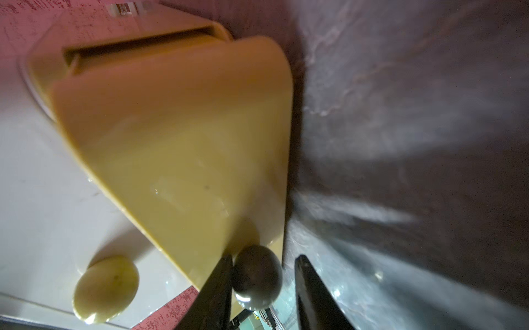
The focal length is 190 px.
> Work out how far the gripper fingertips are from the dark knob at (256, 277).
I estimate 1.0 cm.
